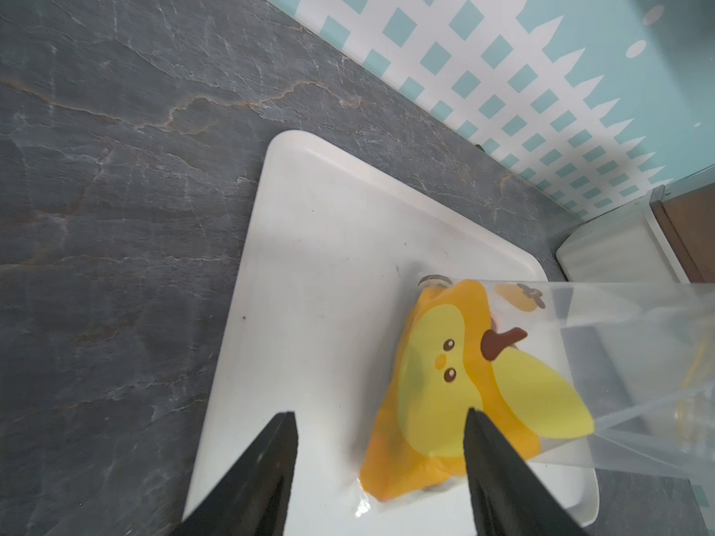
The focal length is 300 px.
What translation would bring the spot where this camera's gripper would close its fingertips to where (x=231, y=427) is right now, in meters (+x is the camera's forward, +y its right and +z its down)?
(0.061, -0.070, 0.027)

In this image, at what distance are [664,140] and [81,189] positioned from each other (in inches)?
30.55

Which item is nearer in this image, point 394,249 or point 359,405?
point 359,405

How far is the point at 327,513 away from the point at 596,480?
12.20 inches

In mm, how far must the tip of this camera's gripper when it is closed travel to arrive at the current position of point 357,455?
110

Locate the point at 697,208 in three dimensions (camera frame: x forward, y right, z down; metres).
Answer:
(0.333, 0.413, -0.067)

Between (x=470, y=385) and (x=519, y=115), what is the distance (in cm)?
45.1

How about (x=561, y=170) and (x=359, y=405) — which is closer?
(x=359, y=405)

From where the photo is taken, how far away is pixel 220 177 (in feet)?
0.659

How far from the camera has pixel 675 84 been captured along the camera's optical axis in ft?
1.309

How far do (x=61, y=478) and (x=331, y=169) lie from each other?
0.220 m

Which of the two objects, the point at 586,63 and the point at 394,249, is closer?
the point at 394,249

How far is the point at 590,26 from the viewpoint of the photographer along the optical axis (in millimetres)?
339

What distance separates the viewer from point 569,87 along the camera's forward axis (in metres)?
0.407

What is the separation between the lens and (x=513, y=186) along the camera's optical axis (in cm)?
47.1

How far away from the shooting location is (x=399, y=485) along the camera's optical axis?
0.512 feet

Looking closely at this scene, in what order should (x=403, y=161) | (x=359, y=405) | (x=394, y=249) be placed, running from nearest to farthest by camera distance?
(x=359, y=405) < (x=394, y=249) < (x=403, y=161)

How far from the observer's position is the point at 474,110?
44.0cm

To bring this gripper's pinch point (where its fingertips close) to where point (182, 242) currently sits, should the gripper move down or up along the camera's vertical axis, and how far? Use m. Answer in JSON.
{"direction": "up", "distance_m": 0.062}

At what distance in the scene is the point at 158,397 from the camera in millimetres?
149

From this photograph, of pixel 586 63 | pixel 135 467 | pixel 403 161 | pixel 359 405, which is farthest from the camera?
pixel 586 63

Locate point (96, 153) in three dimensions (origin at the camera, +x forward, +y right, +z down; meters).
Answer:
(0.167, -0.137, -0.057)

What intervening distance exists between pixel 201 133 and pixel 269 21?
0.149 meters

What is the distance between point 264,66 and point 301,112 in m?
0.045

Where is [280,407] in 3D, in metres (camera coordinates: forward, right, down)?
(0.173, -0.042, 0.073)

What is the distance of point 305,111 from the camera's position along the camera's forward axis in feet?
0.864

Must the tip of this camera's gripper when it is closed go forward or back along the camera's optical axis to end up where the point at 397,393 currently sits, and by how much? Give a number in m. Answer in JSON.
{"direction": "forward", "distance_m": 0.081}
